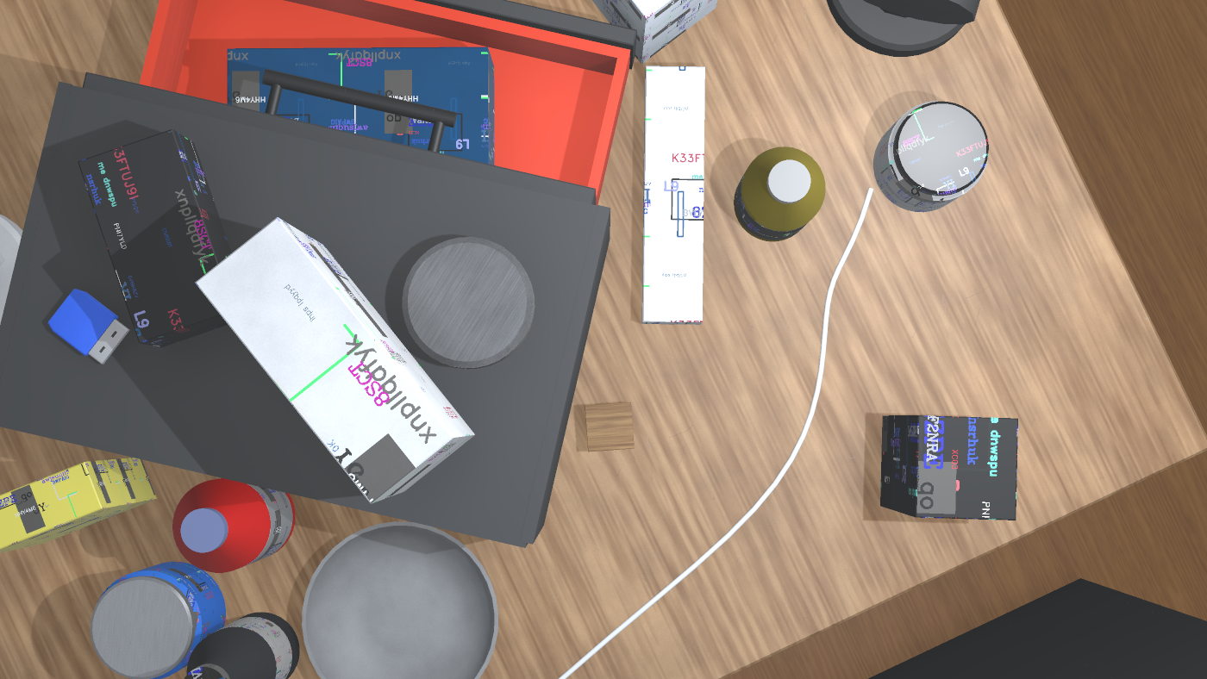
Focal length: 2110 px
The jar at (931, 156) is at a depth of 1.53 metres.
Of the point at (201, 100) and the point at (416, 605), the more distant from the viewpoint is the point at (416, 605).
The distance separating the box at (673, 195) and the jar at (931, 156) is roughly 0.20 metres.
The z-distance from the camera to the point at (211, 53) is 1.64 metres.
